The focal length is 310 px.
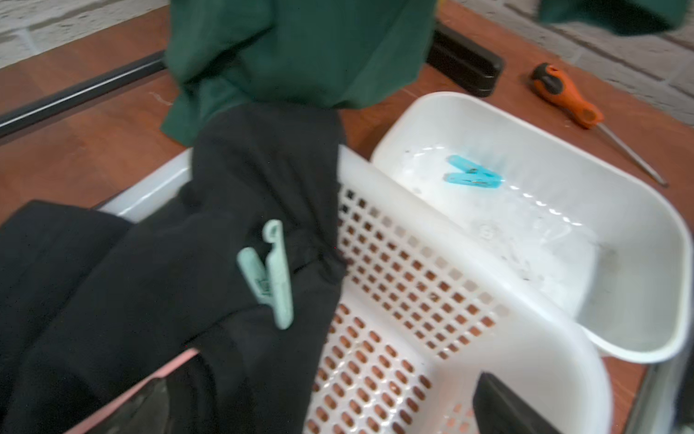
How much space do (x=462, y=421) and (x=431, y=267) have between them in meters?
0.09

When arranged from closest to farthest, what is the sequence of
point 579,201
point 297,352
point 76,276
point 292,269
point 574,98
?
point 76,276
point 297,352
point 292,269
point 579,201
point 574,98

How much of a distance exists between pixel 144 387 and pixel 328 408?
17.2cm

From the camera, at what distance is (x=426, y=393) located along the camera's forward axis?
238 mm

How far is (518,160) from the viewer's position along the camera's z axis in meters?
0.34

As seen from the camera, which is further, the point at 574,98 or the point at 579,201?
the point at 574,98

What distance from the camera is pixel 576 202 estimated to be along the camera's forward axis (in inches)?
13.16

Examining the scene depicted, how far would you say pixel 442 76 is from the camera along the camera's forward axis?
0.45 meters

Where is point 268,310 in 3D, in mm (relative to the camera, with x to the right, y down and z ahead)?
(-52, 58, 204)

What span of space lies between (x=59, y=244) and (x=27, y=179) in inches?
8.98

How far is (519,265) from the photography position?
317 millimetres

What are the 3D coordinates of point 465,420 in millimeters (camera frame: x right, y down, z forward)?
(70, 113, 195)

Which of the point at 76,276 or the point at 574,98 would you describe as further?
the point at 574,98

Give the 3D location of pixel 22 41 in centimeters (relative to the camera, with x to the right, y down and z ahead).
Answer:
(-43.4, -22.0, 37.7)

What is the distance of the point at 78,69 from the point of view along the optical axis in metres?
0.38

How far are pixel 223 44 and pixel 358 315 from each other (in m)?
0.22

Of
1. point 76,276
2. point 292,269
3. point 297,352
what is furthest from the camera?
point 292,269

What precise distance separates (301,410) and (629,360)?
21.4 centimetres

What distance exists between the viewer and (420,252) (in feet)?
0.68

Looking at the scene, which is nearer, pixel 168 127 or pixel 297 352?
pixel 297 352

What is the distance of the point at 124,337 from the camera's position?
0.489ft

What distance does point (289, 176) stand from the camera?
220 millimetres

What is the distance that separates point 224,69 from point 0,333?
0.22 metres
